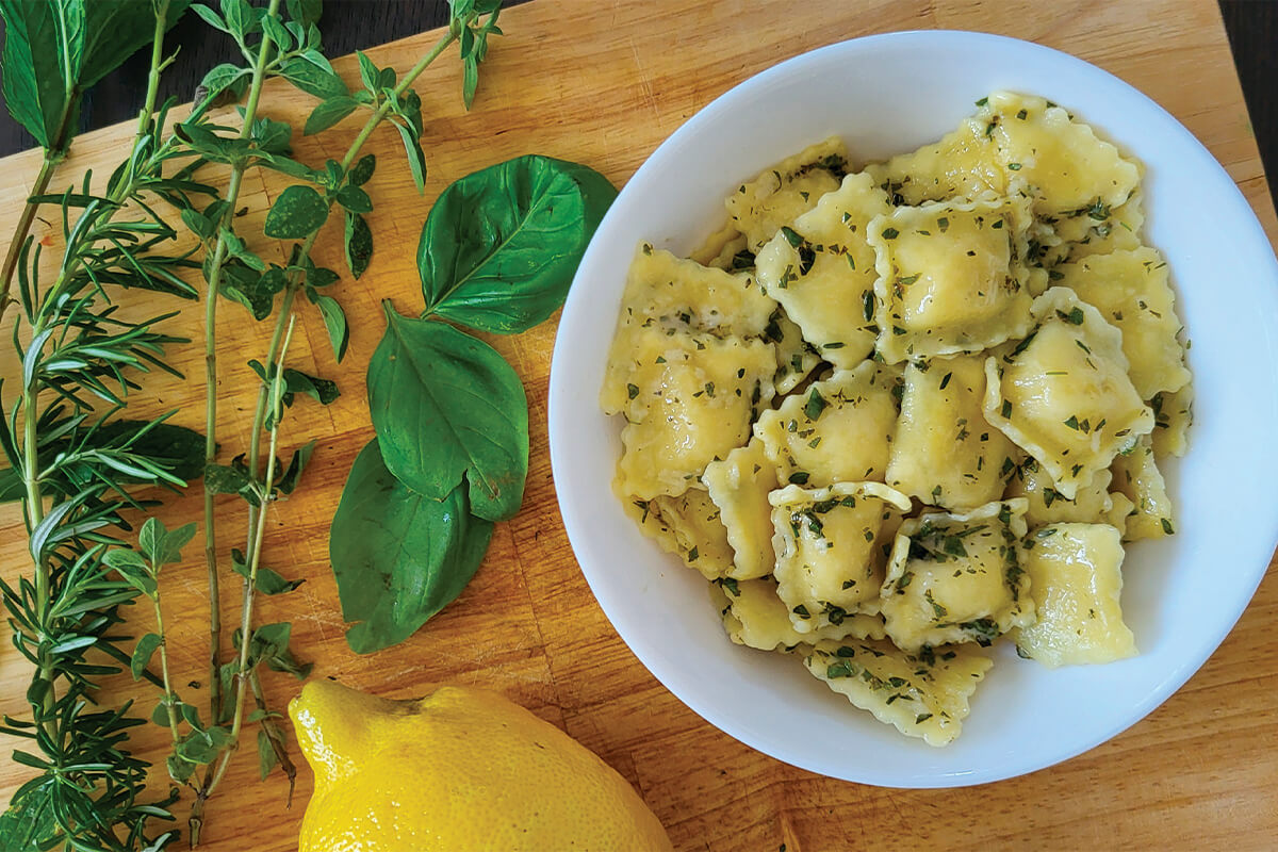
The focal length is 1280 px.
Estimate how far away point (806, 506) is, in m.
0.295
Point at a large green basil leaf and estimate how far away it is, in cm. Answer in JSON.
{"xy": [397, 552], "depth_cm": 33.5}
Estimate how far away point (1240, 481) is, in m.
0.286
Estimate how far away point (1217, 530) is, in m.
0.289
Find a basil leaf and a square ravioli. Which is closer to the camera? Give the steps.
Basil leaf: pixel (449, 415), depth ~ 33.0 cm
Square ravioli: pixel (1067, 392), depth ~ 28.3 cm
Depths: 28.3 < 33.0
Answer: square ravioli
